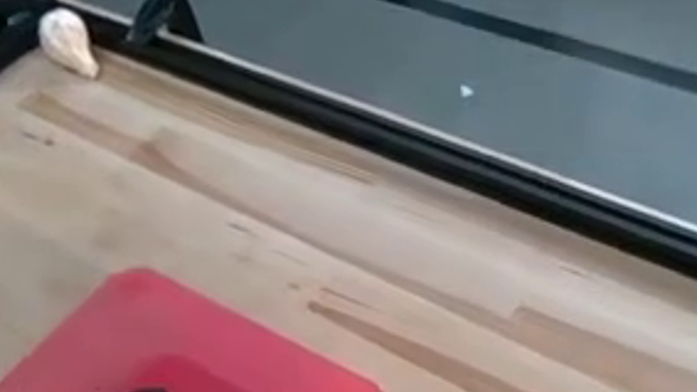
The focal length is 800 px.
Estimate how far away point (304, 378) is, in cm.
42.3
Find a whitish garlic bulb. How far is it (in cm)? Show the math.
Location: (62, 28)
Edge pixels: (54, 10), (75, 71)
Span in pixels = √((75 − 54)² + (71 − 10)²) = 65 px
Real span ≈ 5.3 cm
Distance = focal length × real span / span in pixels = 800 × 5.3 / 65 = 65.2 cm
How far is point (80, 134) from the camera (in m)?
0.64
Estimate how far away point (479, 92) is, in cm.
211.7
